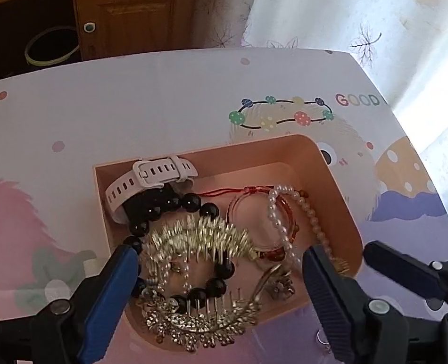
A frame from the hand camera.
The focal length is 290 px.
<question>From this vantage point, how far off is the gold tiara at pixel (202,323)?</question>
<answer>The gold tiara at pixel (202,323) sits about 16.7 cm away.</answer>
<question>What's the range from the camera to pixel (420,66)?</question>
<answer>29.6 cm, roughly.</answer>
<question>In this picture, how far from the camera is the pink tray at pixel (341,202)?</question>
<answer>Close to 22.0 cm.</answer>
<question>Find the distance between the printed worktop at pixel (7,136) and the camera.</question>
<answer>Somewhere near 22.9 cm.</answer>
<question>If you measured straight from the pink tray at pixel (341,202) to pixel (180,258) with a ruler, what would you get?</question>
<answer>13.3 cm or so.</answer>
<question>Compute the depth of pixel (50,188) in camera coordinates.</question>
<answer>Roughly 21.9 cm from the viewpoint.</answer>
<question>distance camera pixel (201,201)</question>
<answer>The camera is 22.2 cm from pixel (201,201).</answer>
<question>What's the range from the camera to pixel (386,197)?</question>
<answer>Pixel (386,197) sits about 29.0 cm away.</answer>
